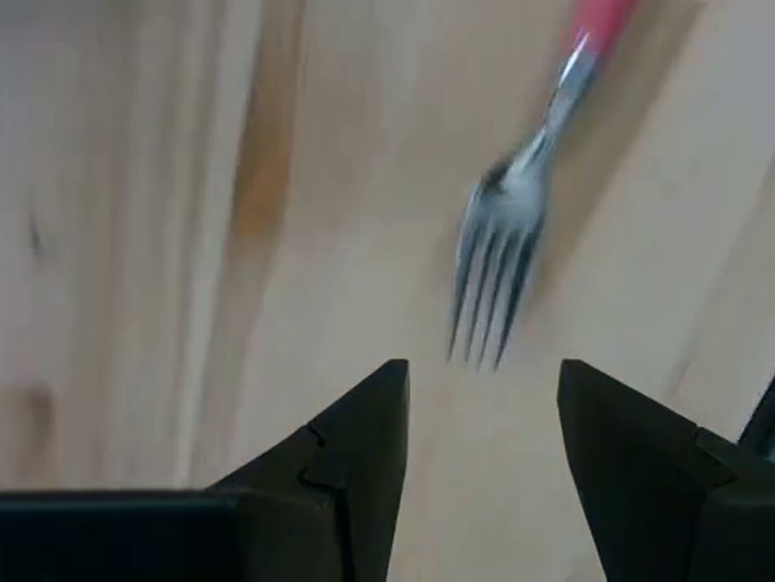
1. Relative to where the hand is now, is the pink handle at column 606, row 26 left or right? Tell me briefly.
Right!
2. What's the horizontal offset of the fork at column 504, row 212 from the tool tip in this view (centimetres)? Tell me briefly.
0.9 cm right.
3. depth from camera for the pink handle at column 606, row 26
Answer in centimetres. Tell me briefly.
It's 15.9 cm away.
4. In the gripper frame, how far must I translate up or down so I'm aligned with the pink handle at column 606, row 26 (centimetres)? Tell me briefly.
Offset is 7.9 cm up.
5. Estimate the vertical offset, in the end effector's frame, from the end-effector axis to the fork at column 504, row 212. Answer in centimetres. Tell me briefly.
Moving 2.1 cm up aligns it.
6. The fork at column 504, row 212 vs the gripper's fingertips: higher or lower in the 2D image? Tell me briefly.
In the 2D image, the fork at column 504, row 212 appears higher than the gripper's fingertips.
